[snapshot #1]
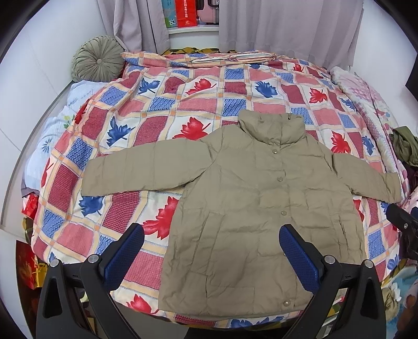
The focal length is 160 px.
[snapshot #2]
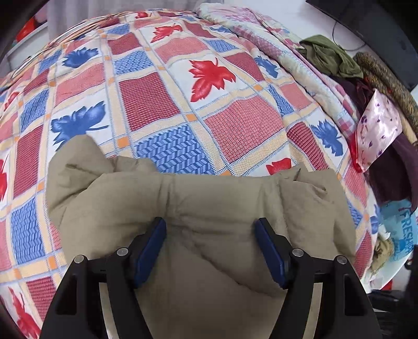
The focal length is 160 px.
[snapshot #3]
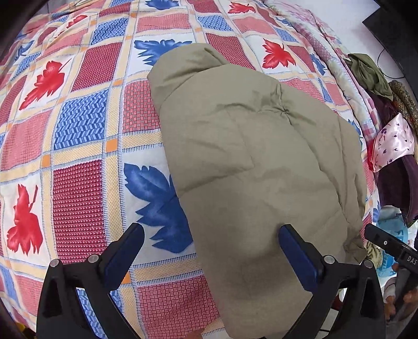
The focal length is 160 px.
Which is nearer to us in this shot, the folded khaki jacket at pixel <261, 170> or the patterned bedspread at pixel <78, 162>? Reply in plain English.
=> The folded khaki jacket, I think.
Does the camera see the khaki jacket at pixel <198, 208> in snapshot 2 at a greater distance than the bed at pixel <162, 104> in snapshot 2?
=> no
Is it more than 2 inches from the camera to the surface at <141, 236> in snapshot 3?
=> yes
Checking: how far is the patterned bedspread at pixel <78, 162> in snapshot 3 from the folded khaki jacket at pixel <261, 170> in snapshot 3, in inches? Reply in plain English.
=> Somewhere around 9.1 inches.
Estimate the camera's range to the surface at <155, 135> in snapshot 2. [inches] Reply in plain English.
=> 9.2 inches, roughly.
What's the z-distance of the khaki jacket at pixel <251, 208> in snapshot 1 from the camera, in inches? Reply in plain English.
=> It's 15.0 inches away.
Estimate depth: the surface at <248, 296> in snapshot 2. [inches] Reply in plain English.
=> About 3.8 inches from the camera.
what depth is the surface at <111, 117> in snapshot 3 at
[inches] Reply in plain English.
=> Maybe 7.8 inches.
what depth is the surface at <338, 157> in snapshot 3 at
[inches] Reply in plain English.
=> The depth is 5.4 inches.
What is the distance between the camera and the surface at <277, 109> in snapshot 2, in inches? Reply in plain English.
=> Somewhere near 11.0 inches.
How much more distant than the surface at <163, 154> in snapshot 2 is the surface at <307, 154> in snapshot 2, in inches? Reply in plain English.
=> Depth difference is 1.4 inches.
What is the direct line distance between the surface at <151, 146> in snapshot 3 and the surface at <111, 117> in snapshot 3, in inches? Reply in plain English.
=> My estimate is 3.3 inches.
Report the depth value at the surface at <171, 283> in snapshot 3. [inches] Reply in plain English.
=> The depth is 6.7 inches.
